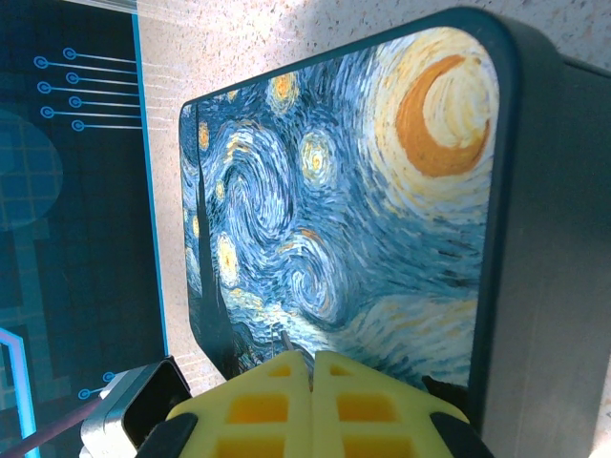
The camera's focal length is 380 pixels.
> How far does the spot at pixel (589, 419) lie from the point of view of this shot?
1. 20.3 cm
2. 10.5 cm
2
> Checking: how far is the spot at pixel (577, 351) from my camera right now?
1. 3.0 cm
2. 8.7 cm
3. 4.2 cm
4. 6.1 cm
2
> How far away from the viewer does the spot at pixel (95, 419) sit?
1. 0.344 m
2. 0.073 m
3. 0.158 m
3
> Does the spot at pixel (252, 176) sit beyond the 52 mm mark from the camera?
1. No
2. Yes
2
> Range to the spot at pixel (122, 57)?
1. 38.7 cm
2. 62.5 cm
2
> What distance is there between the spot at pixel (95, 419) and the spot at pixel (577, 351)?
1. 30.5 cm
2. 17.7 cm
2
